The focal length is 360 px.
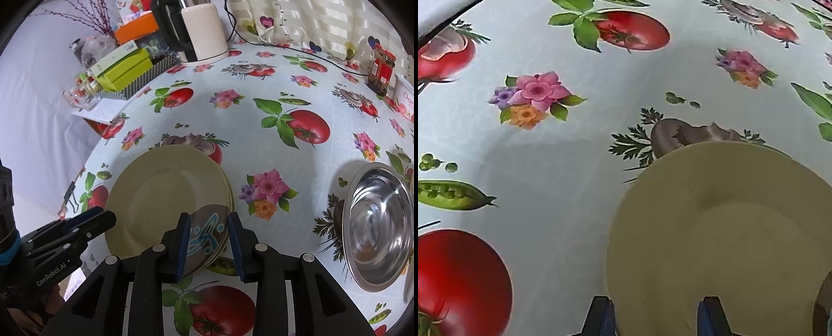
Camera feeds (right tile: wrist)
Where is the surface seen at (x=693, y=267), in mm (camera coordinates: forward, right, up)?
(151, 30, -43)

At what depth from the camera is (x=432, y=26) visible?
0.287 metres

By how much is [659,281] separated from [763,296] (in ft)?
0.169

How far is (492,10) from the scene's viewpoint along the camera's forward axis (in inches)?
11.17

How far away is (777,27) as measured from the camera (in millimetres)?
377

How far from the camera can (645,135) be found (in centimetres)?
22.4

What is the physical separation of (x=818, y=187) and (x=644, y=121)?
114 mm

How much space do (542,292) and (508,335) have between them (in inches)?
1.00

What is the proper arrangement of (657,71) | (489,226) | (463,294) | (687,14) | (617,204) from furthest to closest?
(687,14) → (657,71) → (617,204) → (489,226) → (463,294)

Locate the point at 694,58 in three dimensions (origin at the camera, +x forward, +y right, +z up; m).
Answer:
(0.289, 0.056, 0.093)

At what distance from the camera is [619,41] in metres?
0.283

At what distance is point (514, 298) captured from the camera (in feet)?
0.494

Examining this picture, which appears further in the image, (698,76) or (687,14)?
(687,14)

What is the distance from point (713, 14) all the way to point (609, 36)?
137 millimetres

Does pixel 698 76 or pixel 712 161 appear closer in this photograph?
pixel 712 161

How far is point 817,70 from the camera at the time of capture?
1.092 ft

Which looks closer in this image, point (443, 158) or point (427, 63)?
point (443, 158)

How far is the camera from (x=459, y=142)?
0.197m

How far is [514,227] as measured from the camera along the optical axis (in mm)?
172

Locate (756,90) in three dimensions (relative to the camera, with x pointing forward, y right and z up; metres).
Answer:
(0.281, 0.107, 0.067)

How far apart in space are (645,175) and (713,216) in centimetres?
3.9

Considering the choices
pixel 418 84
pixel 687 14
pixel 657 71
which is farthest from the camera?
pixel 687 14

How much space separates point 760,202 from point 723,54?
175 mm
